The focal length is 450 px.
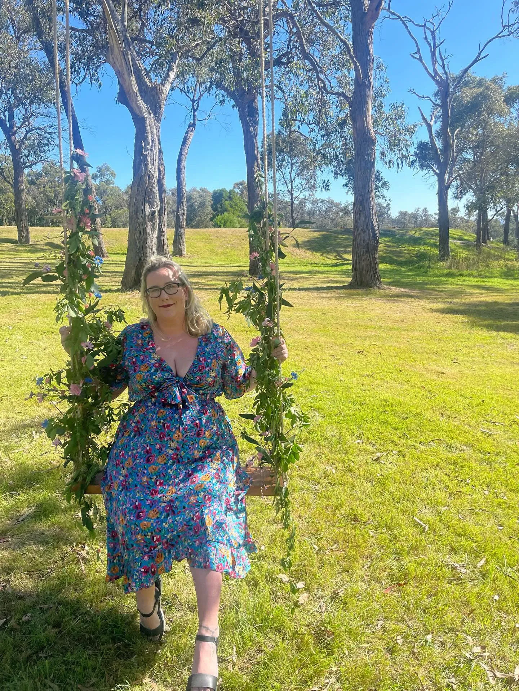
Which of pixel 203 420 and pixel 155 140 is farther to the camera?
pixel 155 140

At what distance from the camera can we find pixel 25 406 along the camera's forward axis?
3961mm

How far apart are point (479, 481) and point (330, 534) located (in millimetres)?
1198

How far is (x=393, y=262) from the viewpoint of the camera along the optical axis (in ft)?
71.4

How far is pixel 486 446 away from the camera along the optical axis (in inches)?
136

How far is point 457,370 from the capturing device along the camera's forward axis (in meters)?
5.25

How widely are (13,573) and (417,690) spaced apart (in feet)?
5.99

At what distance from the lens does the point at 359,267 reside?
1111cm

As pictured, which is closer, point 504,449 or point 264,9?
point 504,449

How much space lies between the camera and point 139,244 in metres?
8.77

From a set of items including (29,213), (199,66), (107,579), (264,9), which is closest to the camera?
(107,579)

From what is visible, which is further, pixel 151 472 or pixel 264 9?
pixel 264 9

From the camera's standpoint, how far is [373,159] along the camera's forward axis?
405 inches

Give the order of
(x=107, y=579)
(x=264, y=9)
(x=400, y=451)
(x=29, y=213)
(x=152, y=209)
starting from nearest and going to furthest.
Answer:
(x=107, y=579) < (x=400, y=451) < (x=152, y=209) < (x=264, y=9) < (x=29, y=213)

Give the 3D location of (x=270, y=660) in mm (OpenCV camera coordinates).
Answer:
(40, 1199, 1728)

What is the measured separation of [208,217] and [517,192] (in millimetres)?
30954

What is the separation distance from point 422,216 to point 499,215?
5217cm

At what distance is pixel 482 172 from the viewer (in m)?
27.0

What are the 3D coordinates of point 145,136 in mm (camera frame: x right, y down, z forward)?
(-2200, -4049, 8781)

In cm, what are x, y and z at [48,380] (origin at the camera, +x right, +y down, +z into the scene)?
(-103, 17, 221)

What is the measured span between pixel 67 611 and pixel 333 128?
1487 cm

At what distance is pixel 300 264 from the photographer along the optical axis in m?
20.7

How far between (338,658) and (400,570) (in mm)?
616
